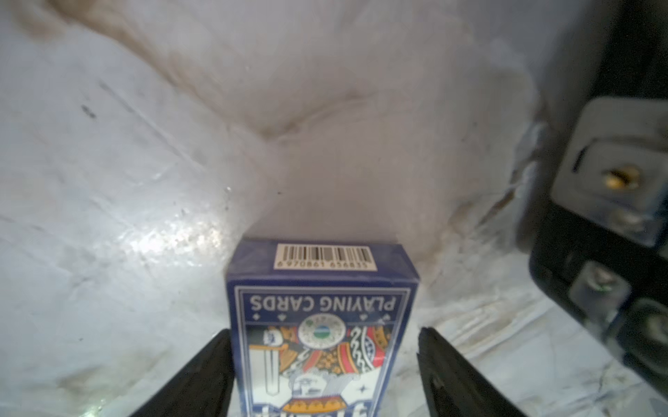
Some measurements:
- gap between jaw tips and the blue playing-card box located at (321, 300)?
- 37 millimetres
